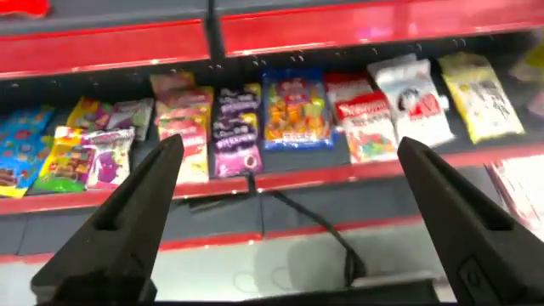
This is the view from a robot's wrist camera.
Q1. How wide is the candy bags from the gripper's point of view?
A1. My estimate is 16 cm.

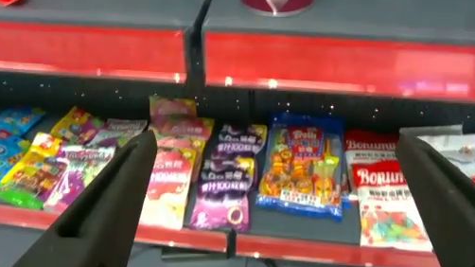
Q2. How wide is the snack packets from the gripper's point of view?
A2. My estimate is 16 cm.

